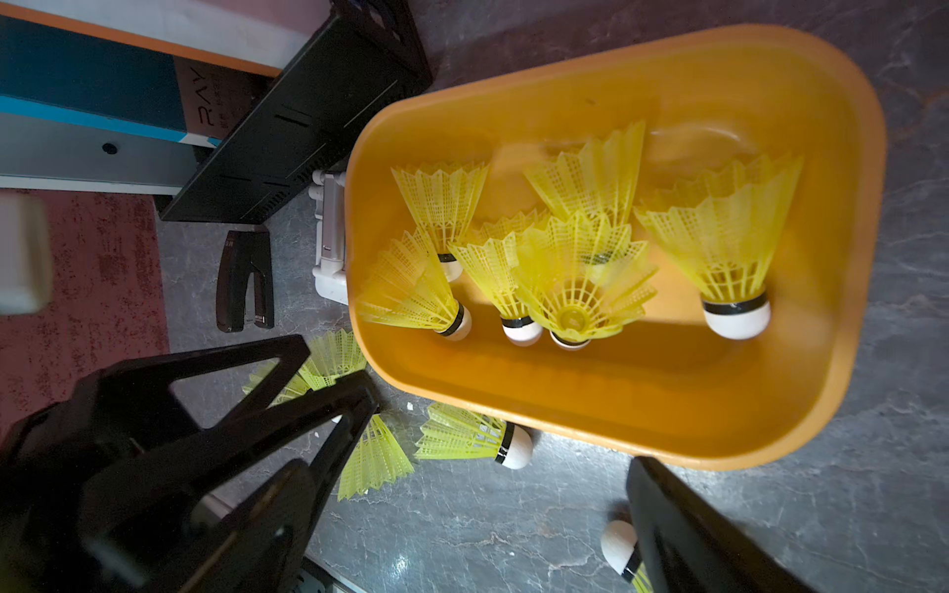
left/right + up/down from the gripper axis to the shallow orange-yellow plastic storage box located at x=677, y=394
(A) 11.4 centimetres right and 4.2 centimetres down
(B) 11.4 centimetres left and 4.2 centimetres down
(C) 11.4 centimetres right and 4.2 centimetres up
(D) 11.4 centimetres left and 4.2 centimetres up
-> A
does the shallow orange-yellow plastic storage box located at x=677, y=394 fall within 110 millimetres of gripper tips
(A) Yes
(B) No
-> B
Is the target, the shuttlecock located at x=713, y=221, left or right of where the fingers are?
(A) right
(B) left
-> A
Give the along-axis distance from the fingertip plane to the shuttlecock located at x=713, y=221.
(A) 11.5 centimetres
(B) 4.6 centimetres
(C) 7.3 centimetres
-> C
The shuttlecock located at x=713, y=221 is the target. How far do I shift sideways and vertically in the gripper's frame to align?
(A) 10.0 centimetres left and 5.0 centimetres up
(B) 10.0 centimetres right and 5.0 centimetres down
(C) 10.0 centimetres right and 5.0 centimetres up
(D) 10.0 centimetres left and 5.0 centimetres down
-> C
